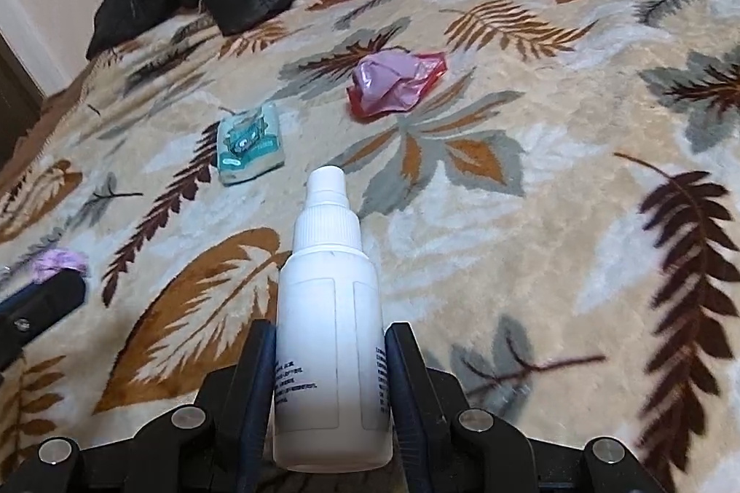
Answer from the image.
<question>After a horizontal flip of the image, would the flattened teal wrapper at <250, 144> sit on the right side of the crinkled pink-and-red wrapper at <391, 85>?</question>
<answer>yes</answer>
<question>Which of the white plastic spray bottle at <332, 339> or the flattened teal wrapper at <250, 144> leaves more empty space between itself and the top of the image?</question>
<answer>the white plastic spray bottle</answer>
<question>If a finger tracing straight across the picture must touch the flattened teal wrapper at <250, 144> before the crinkled pink-and-red wrapper at <391, 85>, does it start from the left or right?</question>
<answer>left</answer>
<question>In pixel coordinates with the origin at the top-left and y increasing downward, which has the smaller y value: the white plastic spray bottle at <332, 339> or the flattened teal wrapper at <250, 144>?</question>
<answer>the flattened teal wrapper</answer>
